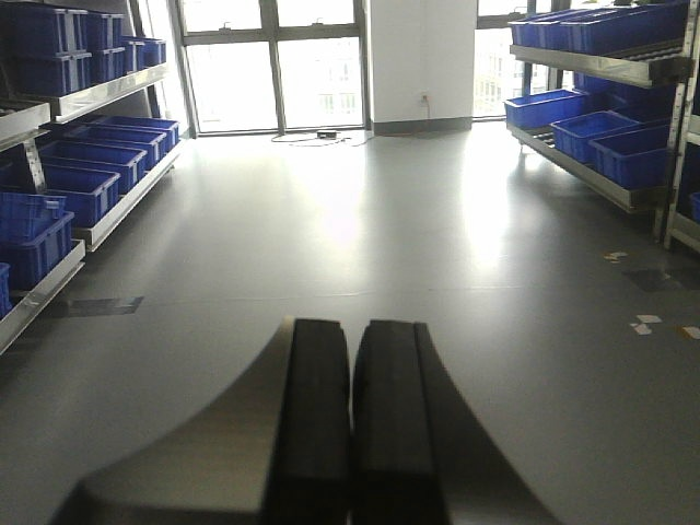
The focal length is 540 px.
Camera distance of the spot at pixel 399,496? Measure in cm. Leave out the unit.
7.4
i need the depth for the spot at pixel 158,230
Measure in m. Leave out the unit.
2.821
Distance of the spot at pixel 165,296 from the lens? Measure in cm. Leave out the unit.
211.2
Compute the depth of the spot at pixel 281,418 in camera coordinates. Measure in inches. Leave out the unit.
3.3
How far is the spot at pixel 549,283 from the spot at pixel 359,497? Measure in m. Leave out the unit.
2.146
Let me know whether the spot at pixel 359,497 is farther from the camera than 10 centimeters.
nope
